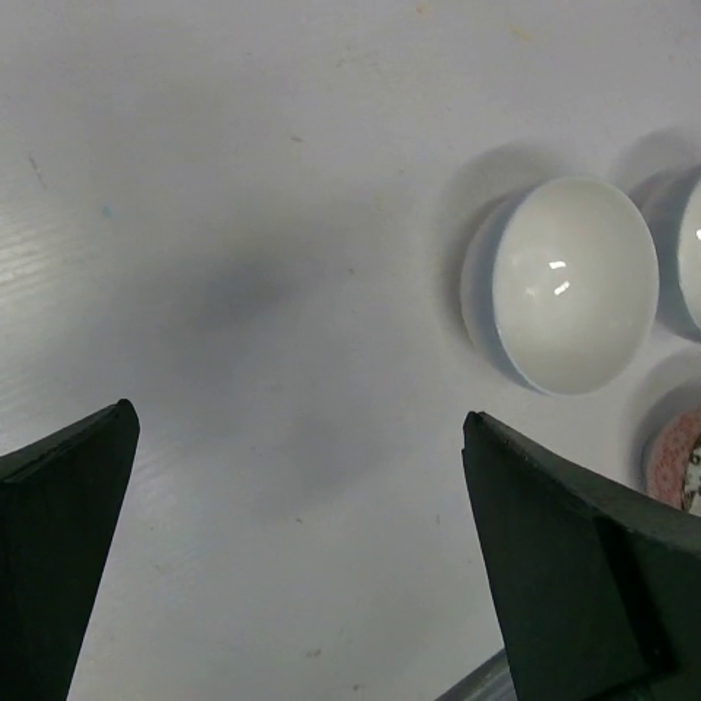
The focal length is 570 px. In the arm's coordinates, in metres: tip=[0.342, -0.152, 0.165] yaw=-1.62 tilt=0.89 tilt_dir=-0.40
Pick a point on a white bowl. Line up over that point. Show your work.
White bowl: at (574, 269)
Where the gripper would land: (193, 371)
Gap right in the picture ≈ 0.222 m
Gap up in the picture ≈ 0.058 m
Picture right, in the arm's axes = (cos(yaw), sin(yaw)) = (cos(-1.62), sin(-1.62)) = (-0.049, -0.999)
Picture up, in the arm's axes = (-sin(yaw), cos(yaw)) = (0.999, -0.049)
Move = gap right × picture right + gap up × picture up = 0.222 × (-0.049, -0.999) + 0.058 × (0.999, -0.049) = (0.047, -0.225) m
New position = tip + move = (0.342, -0.152) + (0.047, -0.225) = (0.389, -0.377) m
Length of the move = √(0.047² + (-0.225)²) = 0.230 m
Lined up before moving (within 0.02 m)? 0.230 ≥ 0.02, so no
